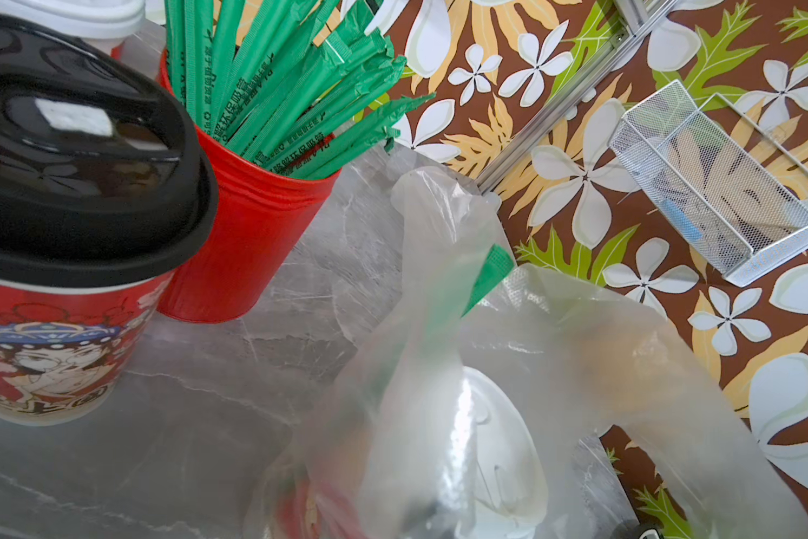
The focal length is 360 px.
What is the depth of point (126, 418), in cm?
22.9
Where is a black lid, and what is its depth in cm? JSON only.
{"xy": [64, 187], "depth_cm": 9.9}
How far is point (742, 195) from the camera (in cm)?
55.3
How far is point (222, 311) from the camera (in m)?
0.285
